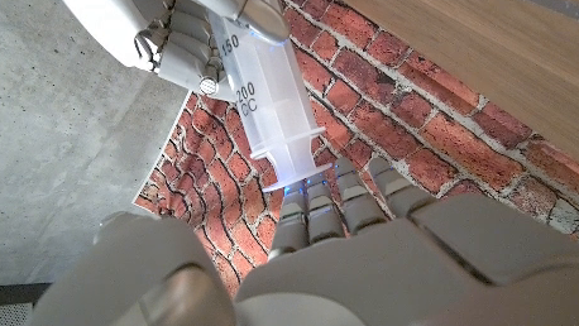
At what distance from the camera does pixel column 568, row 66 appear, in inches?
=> It's about 12.2in away.
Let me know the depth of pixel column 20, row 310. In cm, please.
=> Roughly 109.4cm.
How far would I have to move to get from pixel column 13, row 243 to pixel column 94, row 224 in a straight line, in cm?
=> They're about 25.3cm apart.
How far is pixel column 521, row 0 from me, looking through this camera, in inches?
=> Maybe 11.5in.
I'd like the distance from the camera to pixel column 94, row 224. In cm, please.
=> Roughly 117.0cm from the viewpoint.
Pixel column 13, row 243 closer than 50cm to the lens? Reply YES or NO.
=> NO
